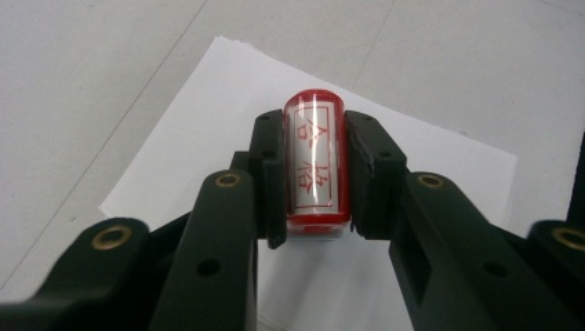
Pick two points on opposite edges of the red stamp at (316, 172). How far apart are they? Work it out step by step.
Real size ~ 5.2 cm
Edges: (314, 88), (318, 235)
Apparent size = sqrt((318 - 314)**2 + (235 - 88)**2) = 147 px
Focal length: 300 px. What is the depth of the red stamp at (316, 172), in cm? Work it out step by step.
Distance = focal length * real size / apparent size = 300 * 5.2 / 147 = 10.6 cm
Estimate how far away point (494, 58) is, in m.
0.15
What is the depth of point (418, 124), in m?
0.14
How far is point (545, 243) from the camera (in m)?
0.06
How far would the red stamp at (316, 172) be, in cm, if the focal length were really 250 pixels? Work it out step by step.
Distance = focal length * real size / apparent size = 250 * 5.2 / 147 = 8.8 cm
